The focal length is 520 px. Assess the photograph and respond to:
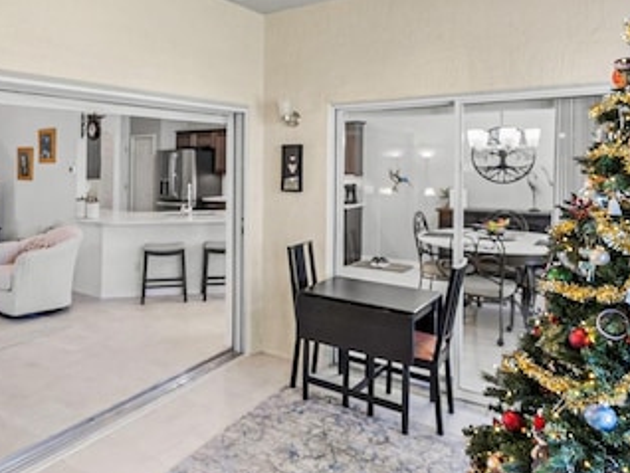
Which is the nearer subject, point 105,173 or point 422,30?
point 422,30

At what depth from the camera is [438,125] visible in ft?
11.9

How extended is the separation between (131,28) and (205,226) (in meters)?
3.08

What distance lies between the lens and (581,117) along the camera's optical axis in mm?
3166

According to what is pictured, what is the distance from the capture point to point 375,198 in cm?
405

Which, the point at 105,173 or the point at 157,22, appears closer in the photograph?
the point at 157,22

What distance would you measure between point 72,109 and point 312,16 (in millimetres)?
1910

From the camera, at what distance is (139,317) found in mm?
4866

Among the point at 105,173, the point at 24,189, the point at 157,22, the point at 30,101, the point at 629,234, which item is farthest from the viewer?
the point at 105,173

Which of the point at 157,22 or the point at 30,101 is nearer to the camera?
the point at 30,101

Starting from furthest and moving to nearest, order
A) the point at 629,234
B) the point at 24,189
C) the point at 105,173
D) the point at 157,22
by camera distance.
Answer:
the point at 105,173
the point at 24,189
the point at 157,22
the point at 629,234

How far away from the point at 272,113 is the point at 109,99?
55.8 inches

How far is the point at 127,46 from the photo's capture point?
2.78 m

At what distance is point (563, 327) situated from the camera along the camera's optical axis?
148 cm

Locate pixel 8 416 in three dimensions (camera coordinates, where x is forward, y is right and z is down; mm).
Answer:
(2939, -1833, 1062)

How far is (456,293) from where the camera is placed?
10.5 ft

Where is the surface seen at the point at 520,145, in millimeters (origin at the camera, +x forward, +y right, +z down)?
(3435, 1251, -599)

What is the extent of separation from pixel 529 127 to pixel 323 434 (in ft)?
7.33

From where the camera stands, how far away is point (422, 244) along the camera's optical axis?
3.89 m

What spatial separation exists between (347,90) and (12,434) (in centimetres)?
304

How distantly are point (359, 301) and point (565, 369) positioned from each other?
6.00ft

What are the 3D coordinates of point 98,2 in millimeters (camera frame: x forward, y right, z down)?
(2571, -1198, -1288)

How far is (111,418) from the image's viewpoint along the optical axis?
309 centimetres
